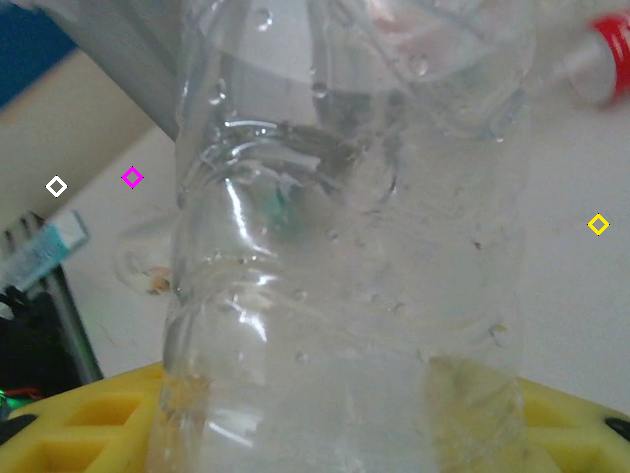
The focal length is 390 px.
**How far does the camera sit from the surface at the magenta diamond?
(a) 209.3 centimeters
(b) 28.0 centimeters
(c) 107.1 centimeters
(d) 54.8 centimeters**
d

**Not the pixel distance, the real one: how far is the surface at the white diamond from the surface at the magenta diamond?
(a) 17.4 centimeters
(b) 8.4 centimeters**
a

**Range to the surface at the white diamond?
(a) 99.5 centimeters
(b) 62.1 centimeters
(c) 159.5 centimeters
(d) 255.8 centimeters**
b

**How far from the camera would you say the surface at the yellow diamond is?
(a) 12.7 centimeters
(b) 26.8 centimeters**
b

